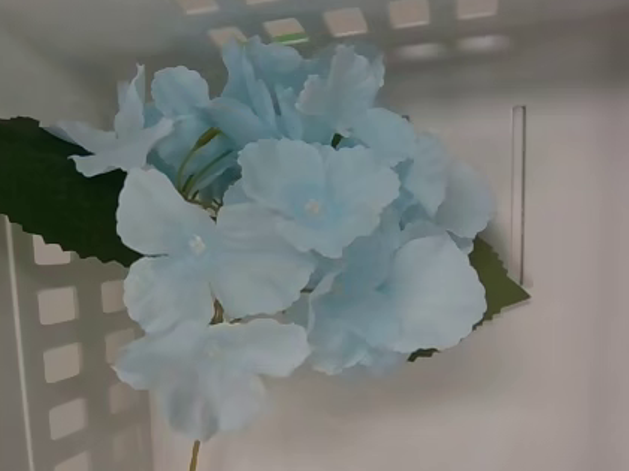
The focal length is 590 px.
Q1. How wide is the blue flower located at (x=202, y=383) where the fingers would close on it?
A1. Roughly 1.4 in.

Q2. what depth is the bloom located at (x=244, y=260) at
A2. Somewhere near 7.1 in.

